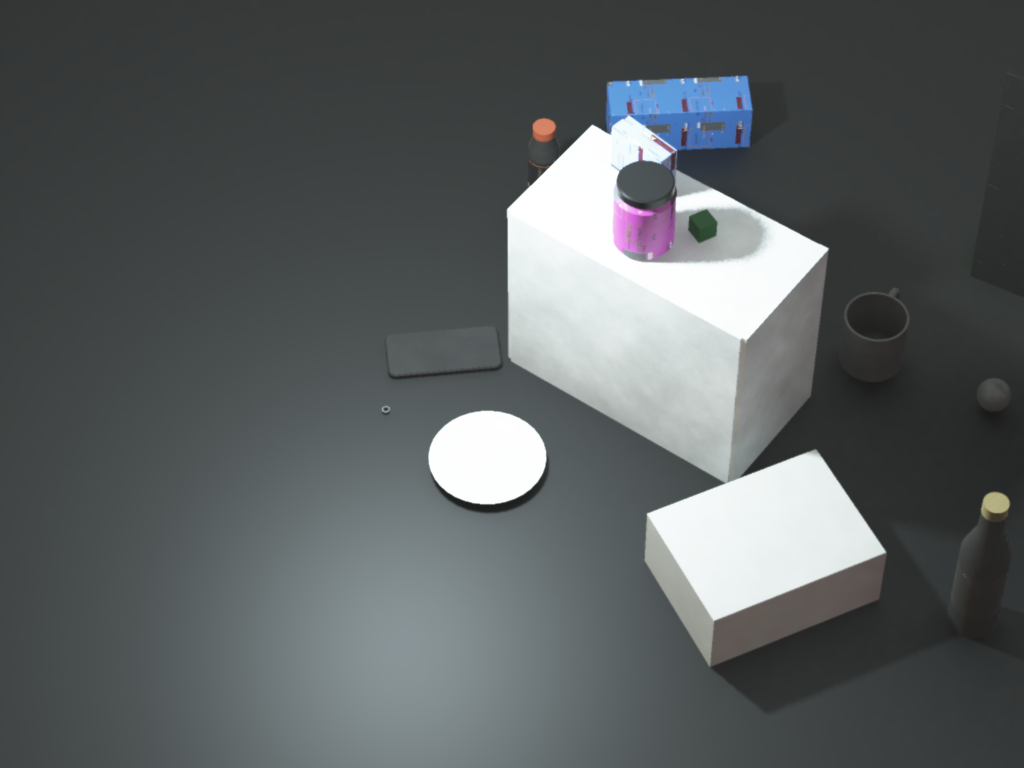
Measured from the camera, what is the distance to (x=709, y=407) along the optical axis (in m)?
3.528

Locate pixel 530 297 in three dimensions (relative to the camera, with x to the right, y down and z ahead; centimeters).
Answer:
(2.3, -10.8, 361.6)

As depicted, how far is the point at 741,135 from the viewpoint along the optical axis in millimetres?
3963

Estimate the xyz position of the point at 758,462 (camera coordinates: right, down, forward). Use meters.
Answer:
(0.310, 0.099, 3.635)

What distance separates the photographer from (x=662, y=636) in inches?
136.55

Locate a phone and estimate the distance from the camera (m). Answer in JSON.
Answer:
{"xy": [443, 352], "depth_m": 3.740}

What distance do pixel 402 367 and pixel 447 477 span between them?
0.191 meters

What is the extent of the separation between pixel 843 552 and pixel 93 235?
113.1 centimetres

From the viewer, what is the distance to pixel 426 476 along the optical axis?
11.885 ft

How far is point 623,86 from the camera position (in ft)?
12.972

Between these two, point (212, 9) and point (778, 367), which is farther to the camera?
point (212, 9)

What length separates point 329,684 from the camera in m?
3.427

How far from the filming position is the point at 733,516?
3.461 metres

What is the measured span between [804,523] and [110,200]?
109.2 cm

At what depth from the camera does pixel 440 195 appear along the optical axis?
3927 mm

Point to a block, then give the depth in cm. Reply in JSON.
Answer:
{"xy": [702, 226], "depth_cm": 347.6}

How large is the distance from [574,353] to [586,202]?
8.27 inches

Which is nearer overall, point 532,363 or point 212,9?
point 532,363
